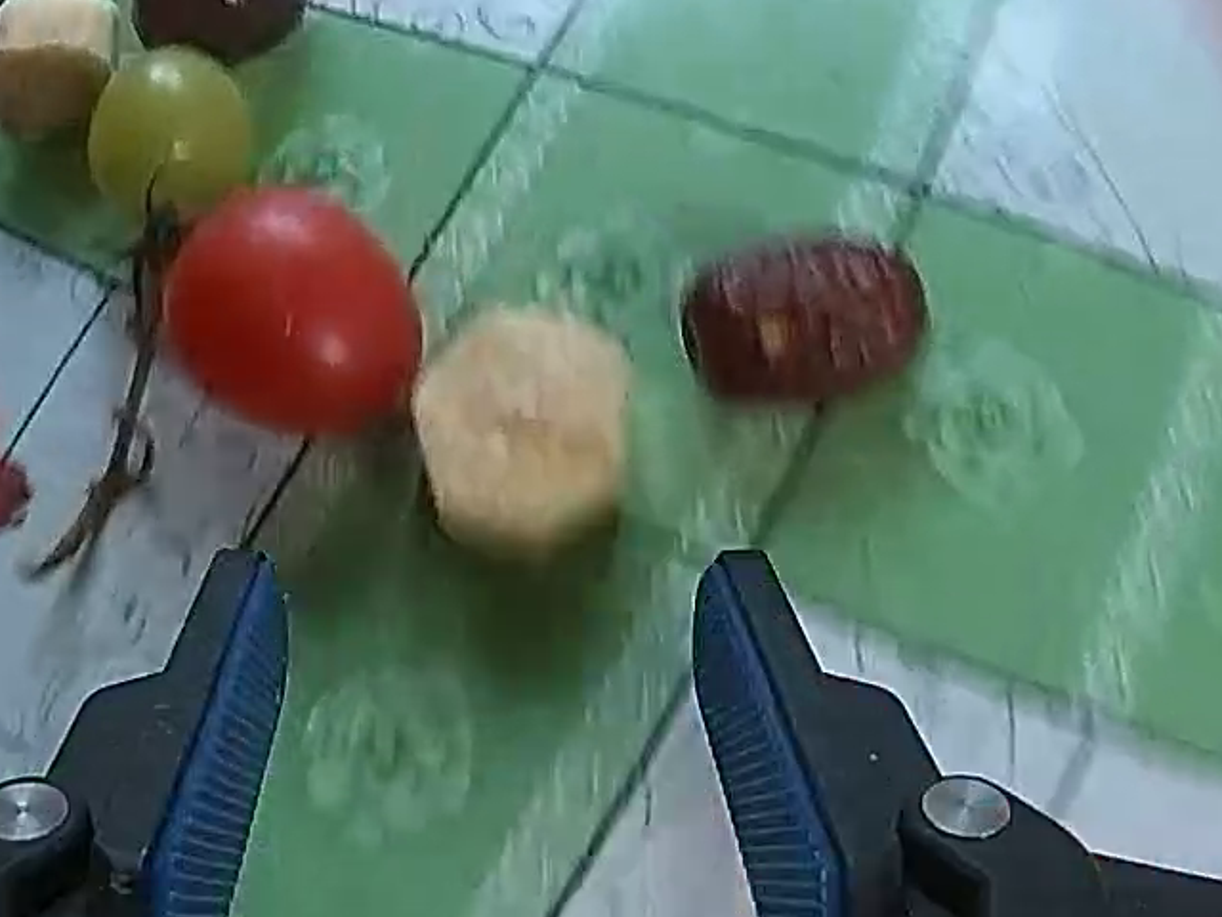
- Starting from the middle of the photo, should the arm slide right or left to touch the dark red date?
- Right.
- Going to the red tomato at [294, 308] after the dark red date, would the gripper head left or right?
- Left.
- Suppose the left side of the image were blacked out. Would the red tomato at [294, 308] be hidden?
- Yes.
